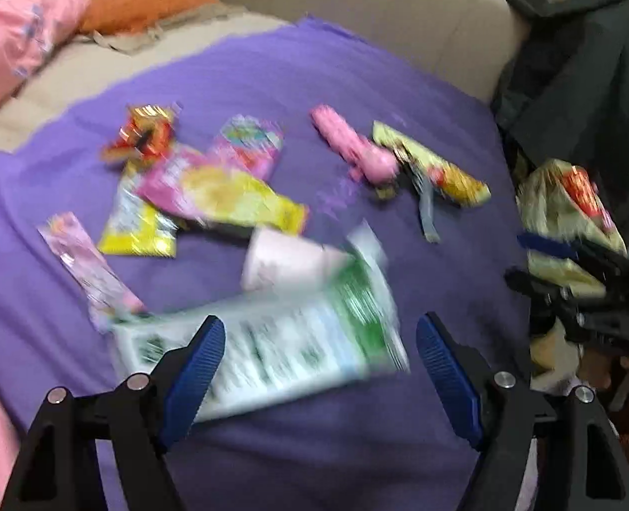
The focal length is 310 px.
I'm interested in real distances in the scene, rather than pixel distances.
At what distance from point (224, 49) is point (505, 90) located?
0.666 m

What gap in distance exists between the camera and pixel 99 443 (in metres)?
0.118

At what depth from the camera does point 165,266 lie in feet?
0.663

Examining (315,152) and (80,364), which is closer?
(80,364)

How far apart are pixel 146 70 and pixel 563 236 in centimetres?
68.7

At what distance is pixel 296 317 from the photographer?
152 mm

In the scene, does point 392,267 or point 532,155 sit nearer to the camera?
point 392,267

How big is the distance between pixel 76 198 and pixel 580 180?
24.87 inches

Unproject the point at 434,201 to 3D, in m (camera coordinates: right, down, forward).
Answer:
(0.134, -0.059, 0.320)

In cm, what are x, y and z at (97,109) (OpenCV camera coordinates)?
(-28.2, -18.3, 28.7)

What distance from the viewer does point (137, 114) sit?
0.238 meters

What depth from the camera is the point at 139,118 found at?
23.5 centimetres

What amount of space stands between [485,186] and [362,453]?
1.021 ft

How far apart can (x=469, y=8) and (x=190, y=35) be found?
27.45 inches

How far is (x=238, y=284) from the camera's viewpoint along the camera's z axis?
0.212 m

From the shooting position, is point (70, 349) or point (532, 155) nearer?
point (70, 349)

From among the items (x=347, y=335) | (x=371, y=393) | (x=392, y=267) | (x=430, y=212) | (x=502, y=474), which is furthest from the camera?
(x=430, y=212)

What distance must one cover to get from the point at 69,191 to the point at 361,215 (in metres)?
0.273

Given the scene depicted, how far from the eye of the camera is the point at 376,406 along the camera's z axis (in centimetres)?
17.9

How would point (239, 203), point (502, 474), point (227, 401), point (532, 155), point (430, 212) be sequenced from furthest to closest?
point (532, 155)
point (430, 212)
point (239, 203)
point (227, 401)
point (502, 474)

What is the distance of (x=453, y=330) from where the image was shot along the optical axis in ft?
0.741

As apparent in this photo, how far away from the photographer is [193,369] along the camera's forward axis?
3.41 inches

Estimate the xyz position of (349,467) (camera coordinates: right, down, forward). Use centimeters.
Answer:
(2.0, 12.6, 15.0)
